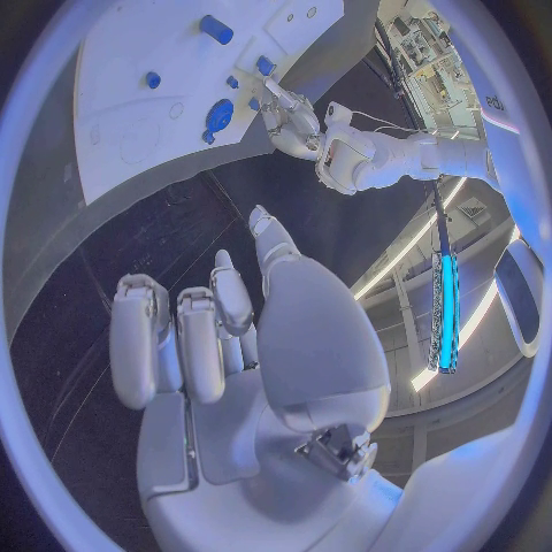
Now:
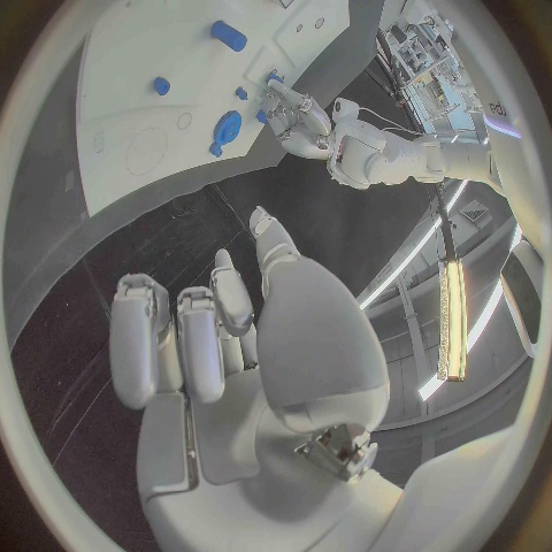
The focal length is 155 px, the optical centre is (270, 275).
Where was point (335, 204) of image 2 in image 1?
[330, 192]
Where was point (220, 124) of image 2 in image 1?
[212, 113]
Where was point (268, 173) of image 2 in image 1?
[264, 160]
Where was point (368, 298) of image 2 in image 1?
[364, 287]
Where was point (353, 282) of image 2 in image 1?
[348, 270]
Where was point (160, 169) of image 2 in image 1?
[153, 157]
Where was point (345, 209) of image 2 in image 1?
[341, 198]
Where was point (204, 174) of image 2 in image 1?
[197, 161]
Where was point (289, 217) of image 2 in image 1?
[284, 205]
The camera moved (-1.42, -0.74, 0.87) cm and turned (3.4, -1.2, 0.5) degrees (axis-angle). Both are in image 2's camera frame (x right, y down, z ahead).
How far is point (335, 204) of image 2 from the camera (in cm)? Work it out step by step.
In image 1: (330, 192)
Lens distortion: too large to triangulate
Depth: about 97.9 cm
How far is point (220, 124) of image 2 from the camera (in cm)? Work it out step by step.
In image 1: (212, 113)
Lens distortion: too large to triangulate
Depth: about 21.5 cm
